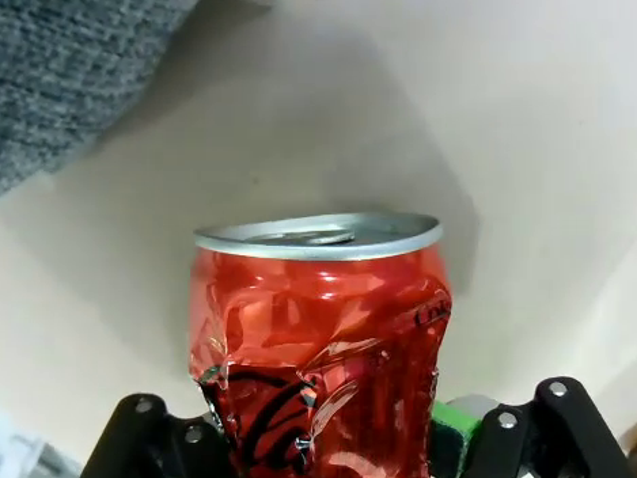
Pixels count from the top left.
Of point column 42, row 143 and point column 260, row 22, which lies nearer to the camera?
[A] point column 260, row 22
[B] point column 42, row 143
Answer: [B] point column 42, row 143
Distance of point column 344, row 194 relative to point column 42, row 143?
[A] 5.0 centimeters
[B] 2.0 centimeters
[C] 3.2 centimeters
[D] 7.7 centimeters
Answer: [D] 7.7 centimeters
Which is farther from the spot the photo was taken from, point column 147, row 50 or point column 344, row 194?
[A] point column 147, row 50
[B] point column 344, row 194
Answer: [B] point column 344, row 194
